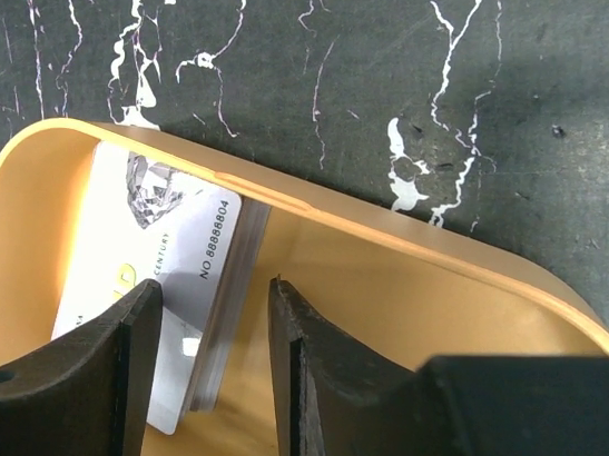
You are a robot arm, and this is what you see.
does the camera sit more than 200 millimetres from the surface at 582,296 No.
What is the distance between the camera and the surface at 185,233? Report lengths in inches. Estimated at 5.6 inches.
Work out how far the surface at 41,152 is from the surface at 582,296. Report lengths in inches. I'd say 6.4 inches.
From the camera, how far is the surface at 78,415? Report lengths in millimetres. 65 millimetres or so.
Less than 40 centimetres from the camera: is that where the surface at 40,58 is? Yes.
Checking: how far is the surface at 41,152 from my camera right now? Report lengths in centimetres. Looks like 14.6 centimetres.
